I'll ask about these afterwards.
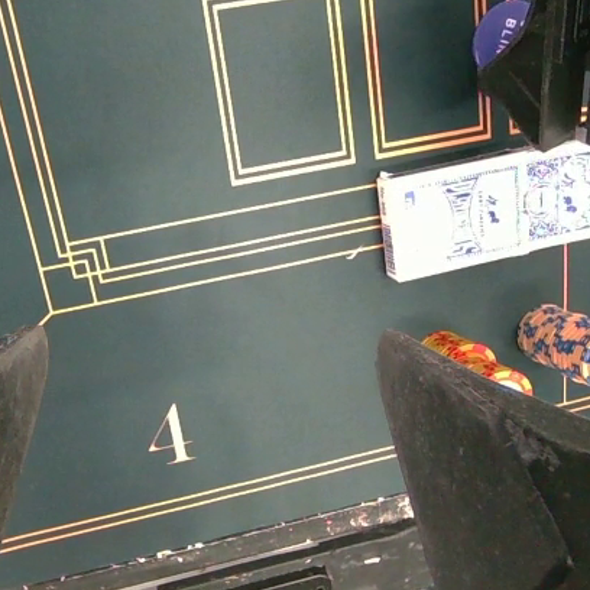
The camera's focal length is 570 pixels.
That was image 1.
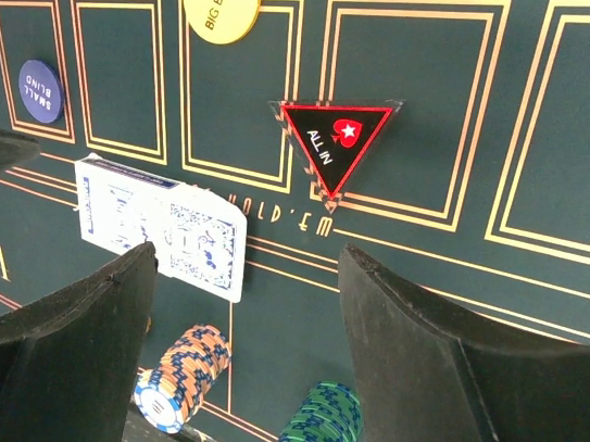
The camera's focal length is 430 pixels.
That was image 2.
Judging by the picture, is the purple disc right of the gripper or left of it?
left
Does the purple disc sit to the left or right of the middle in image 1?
right
